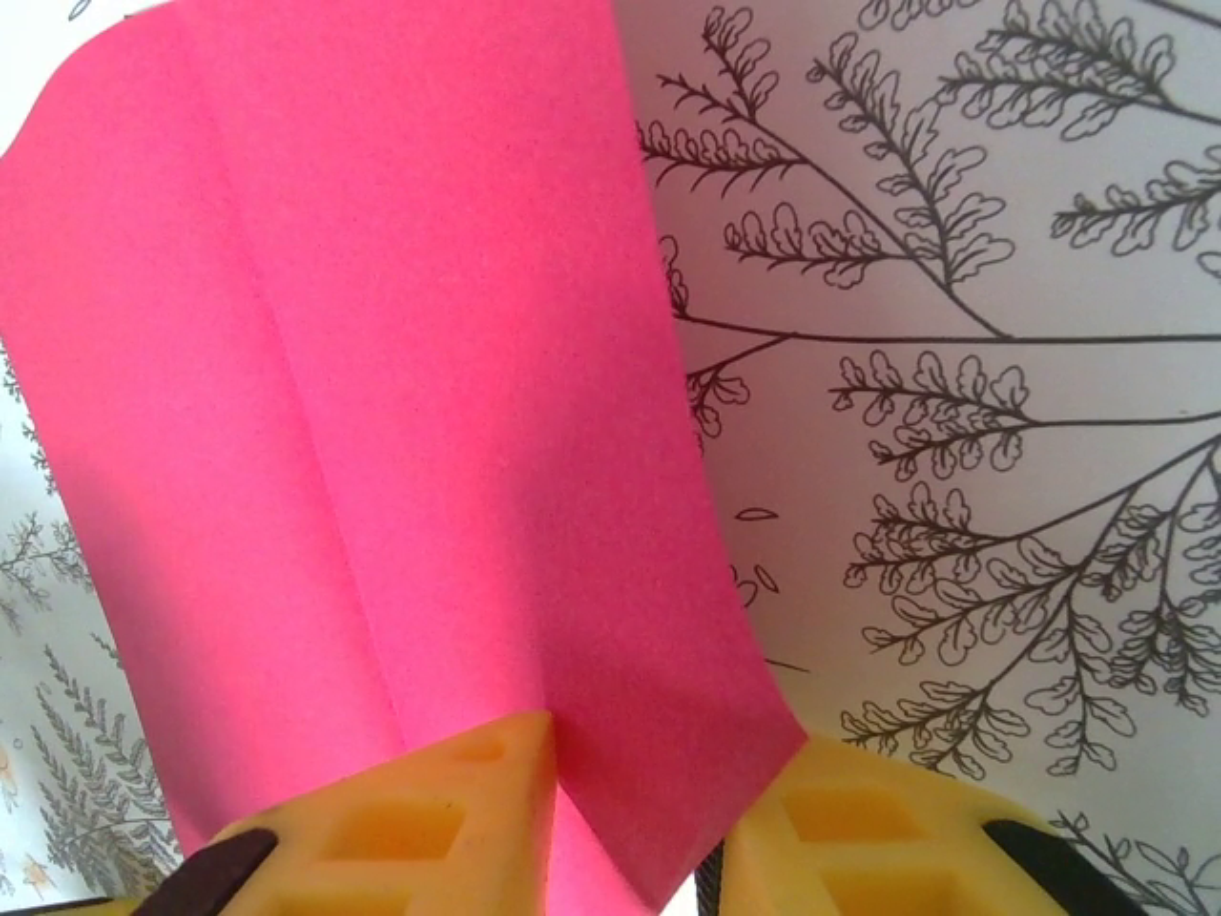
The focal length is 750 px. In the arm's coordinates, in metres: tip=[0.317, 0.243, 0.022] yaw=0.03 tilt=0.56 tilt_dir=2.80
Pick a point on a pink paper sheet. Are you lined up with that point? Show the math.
Pink paper sheet: at (336, 319)
Where the gripper would land: (625, 741)
Gap right in the image ≈ -0.044 m
Gap up in the image ≈ 0.051 m
Image right, in the arm's axes = (cos(yaw), sin(yaw)) = (cos(0.03), sin(0.03)) = (1.000, 0.030)
Image up, in the arm's axes = (-sin(yaw), cos(yaw)) = (-0.030, 1.000)
Move = gap right × image right + gap up × image up = -0.044 × (1.000, 0.030) + 0.051 × (-0.030, 1.000) = (-0.046, 0.050) m
Goal = tip + move = (0.317, 0.243) + (-0.046, 0.050) = (0.271, 0.293) m
Distance to move = √((-0.046)² + 0.050²) = 0.068 m
Lined up (within 0.02 m)? 0.068 ≥ 0.02, so no
